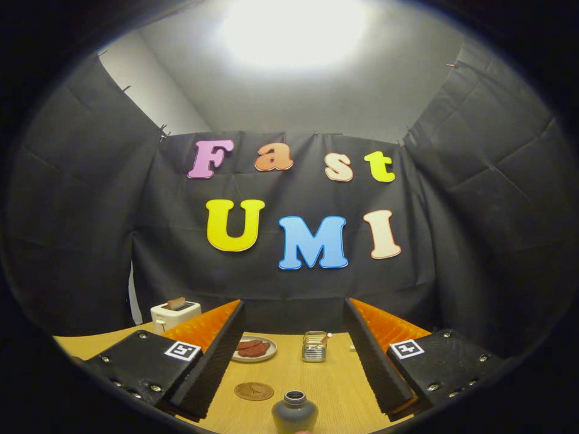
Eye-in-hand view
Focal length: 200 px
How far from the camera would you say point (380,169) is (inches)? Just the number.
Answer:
39.3
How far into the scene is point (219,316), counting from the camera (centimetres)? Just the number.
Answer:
11.1
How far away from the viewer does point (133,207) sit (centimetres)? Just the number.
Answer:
100.9
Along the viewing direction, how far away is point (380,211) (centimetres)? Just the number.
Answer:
88.2
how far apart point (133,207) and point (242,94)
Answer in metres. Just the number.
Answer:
2.347
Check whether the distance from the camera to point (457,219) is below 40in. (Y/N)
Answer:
Y.
